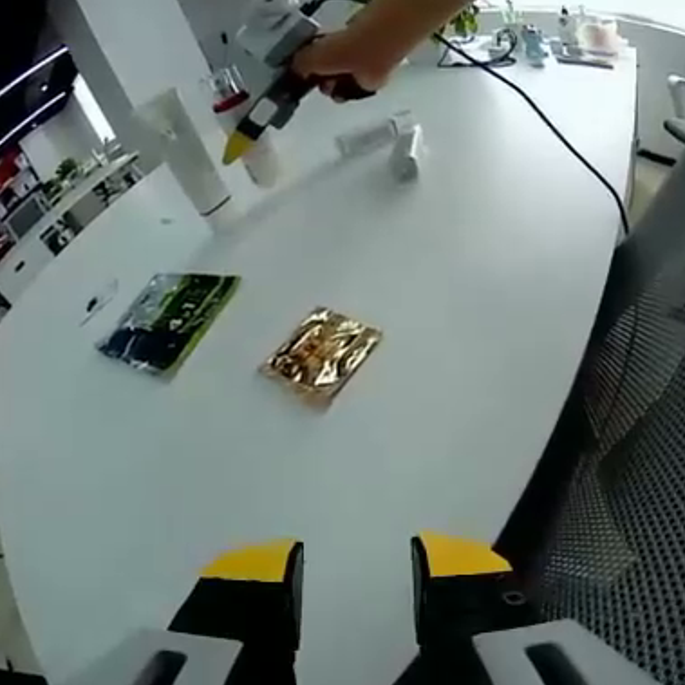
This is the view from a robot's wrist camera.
Order the white table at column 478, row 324 and the green sachet at column 172, row 317 by distance to the camera: which is closest?
white table
I need the actual distance from the white table to the green sachet at column 172, row 317, not the on-screen one. (Unit: mm)
268
40 millimetres wide hole, the gold sachet at column 322, row 353 pass or not
No.
Depth to the gold sachet at column 322, row 353, please. (Unit: mm)
244
How much distance separates the camera from the white tube? (Unit: mm)
333
